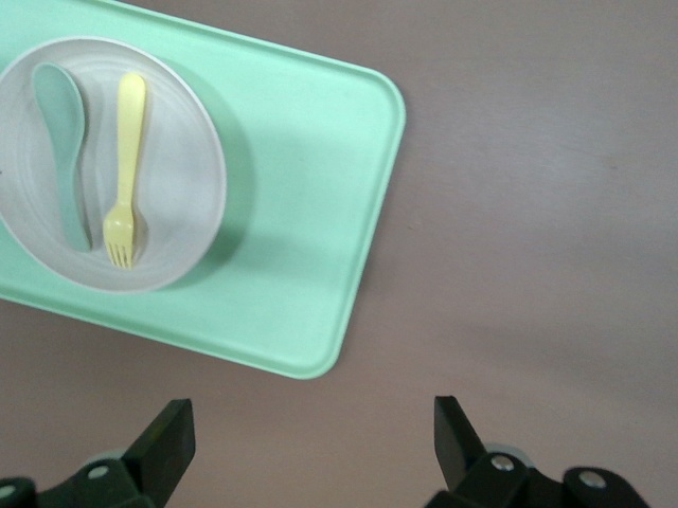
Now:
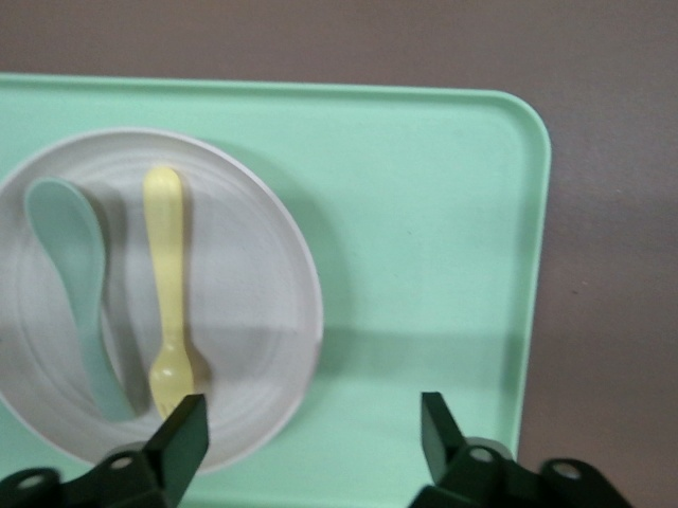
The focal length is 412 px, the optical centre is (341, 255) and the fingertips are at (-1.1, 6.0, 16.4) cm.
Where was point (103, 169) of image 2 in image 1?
[91, 65]
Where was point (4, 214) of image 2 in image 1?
[16, 83]
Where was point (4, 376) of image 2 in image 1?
[4, 202]
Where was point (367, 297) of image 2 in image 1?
[264, 199]
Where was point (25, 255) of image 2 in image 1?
[27, 116]
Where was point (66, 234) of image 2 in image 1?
[58, 107]
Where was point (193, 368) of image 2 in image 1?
[136, 224]
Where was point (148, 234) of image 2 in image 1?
[117, 120]
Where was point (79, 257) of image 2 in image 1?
[66, 126]
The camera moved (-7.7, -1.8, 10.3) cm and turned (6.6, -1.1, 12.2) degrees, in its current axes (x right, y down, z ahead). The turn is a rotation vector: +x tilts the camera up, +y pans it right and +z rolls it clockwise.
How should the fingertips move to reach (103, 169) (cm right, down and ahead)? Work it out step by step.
In image 1: (91, 65)
Lens distortion: small, but there's too little parallax to triangulate reliably
Estimated depth ~ 22.5 cm
Right of the camera ~ -13.2 cm
Down from the camera ~ -4.8 cm
Offset = (right, down, depth) - fingertips = (-13.2, -4.8, 22.5) - (-1.1, 6.0, 16.4) = (-12.1, -10.8, 6.1) cm
Would the fingertips close on that exact spot? no
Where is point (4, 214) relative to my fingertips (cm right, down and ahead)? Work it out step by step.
In image 1: (16, 83)
Lens distortion: small, but there's too little parallax to triangulate reliably
Estimated depth ~ 21.8 cm
Right of the camera ~ -18.1 cm
Down from the camera ~ -2.2 cm
Offset = (right, down, depth) - fingertips = (-18.1, -2.2, 21.8) - (-1.1, 6.0, 16.4) = (-17.0, -8.2, 5.4) cm
Would the fingertips close on that exact spot? no
